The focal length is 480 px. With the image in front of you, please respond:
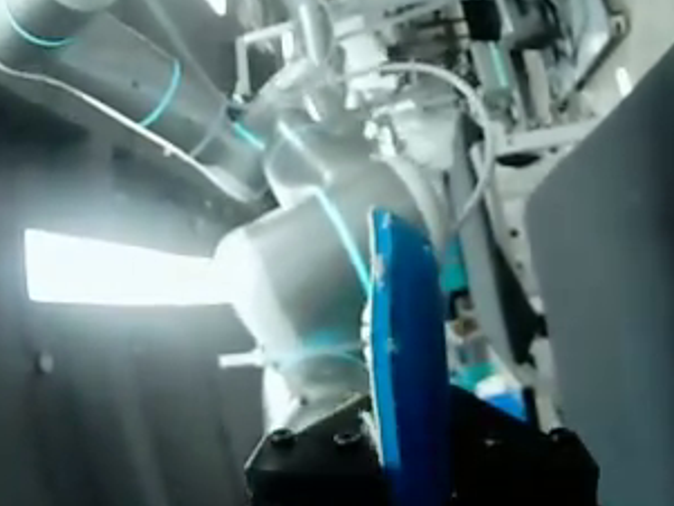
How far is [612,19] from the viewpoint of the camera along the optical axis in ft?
4.293

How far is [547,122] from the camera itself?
253.5 cm

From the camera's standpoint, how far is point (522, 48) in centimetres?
199.4

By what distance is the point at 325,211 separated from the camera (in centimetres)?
33.8

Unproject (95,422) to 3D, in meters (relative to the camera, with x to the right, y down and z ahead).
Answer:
(-1.626, 1.105, 2.692)

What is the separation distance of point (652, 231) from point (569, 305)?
0.817 feet

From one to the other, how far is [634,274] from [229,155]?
20.23 inches

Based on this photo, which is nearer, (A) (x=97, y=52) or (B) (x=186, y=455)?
(A) (x=97, y=52)

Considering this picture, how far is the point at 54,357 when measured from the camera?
2.484 meters

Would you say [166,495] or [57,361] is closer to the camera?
[57,361]

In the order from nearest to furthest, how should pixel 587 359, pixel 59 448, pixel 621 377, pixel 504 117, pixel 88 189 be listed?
pixel 621 377 → pixel 587 359 → pixel 59 448 → pixel 88 189 → pixel 504 117

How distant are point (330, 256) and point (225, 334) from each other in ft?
14.781

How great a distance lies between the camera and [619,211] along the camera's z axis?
28.5cm

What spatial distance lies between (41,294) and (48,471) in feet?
4.233

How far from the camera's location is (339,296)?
1.088 ft

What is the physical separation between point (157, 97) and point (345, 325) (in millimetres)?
378

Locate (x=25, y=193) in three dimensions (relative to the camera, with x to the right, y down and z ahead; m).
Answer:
(-1.849, -0.304, 2.329)

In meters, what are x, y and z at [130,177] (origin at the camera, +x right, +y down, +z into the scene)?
(-1.588, -0.538, 3.346)

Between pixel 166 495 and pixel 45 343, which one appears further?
pixel 166 495

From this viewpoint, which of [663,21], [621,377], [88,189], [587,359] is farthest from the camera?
[88,189]

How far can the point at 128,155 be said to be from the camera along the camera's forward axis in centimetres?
325.4

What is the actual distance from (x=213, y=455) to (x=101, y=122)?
115.43 inches

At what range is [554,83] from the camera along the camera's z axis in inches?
82.44
